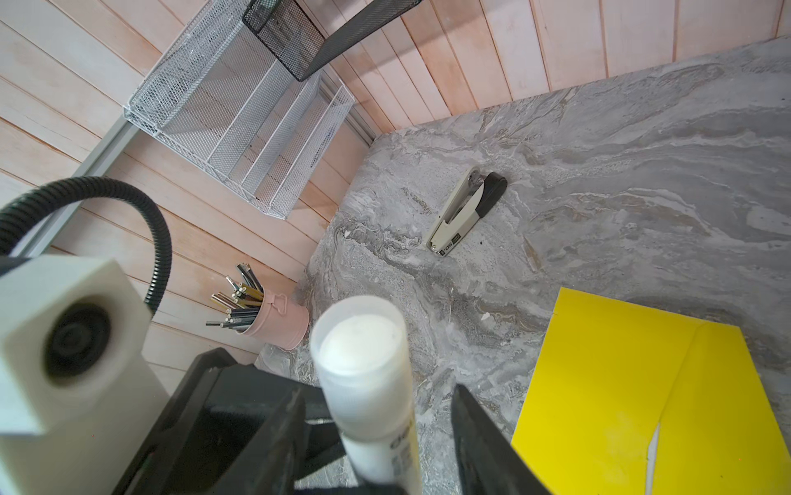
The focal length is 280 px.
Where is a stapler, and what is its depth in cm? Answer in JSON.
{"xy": [476, 193], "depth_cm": 42.7}
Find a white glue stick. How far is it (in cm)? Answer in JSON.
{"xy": [388, 451], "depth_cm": 7.6}
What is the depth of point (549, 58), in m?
0.44
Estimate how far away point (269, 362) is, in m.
0.62
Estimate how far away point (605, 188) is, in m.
0.34
